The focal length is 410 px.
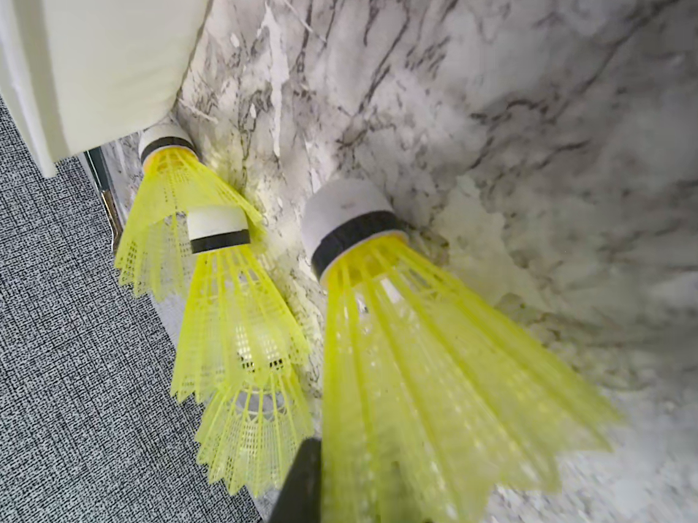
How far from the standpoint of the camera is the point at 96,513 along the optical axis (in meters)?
0.55

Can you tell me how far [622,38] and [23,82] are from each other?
5.70 inches

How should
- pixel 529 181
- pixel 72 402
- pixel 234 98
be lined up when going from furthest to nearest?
pixel 72 402 > pixel 234 98 > pixel 529 181

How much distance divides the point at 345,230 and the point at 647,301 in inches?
2.50

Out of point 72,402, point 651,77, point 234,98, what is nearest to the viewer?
point 651,77

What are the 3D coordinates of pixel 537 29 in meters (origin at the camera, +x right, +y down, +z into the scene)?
(0.034, -0.039, 0.071)

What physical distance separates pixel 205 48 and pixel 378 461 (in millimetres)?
157

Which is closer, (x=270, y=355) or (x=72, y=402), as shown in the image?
(x=270, y=355)

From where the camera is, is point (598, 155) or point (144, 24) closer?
point (598, 155)

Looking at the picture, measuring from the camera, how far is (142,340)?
608 mm

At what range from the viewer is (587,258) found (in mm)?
82

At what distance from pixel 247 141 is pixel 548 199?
0.408ft

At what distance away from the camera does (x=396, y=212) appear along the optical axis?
0.12m

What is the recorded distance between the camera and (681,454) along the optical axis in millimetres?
85

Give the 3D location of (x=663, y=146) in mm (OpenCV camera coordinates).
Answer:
(50, -17, 65)

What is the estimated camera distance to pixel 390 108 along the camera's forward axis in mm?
103

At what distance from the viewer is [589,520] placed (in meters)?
0.11

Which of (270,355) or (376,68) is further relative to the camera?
(270,355)

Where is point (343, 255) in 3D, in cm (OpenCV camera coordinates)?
(-0.1, -0.2, 10.2)

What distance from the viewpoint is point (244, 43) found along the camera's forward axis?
14.1 centimetres

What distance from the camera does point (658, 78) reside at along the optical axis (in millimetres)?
62

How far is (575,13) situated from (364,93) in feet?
0.18

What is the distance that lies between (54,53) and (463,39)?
109 mm
